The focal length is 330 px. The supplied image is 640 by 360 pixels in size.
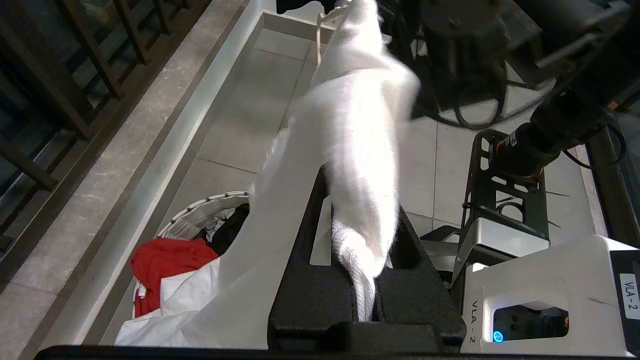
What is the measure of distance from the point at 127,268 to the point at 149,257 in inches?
15.44

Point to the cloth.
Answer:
(359, 124)

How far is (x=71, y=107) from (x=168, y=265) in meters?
0.38

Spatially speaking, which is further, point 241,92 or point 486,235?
point 241,92

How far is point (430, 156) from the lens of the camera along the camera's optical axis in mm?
1234

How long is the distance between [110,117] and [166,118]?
0.405 feet

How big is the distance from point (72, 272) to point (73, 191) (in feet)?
0.58

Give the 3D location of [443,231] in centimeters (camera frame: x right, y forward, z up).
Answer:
(31.7, 84.4, -12.5)

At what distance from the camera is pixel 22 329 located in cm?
57.1

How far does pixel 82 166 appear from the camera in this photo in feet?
2.30

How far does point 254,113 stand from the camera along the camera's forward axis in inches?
48.18

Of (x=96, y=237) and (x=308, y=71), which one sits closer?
(x=96, y=237)

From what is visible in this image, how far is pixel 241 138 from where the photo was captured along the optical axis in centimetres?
116.0

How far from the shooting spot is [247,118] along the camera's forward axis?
1.21 meters

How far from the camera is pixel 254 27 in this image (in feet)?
4.49

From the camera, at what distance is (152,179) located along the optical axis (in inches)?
35.18

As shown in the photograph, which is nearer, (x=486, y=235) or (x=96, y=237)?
(x=486, y=235)

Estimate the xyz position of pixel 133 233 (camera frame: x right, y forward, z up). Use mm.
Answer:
(-498, 860, -132)
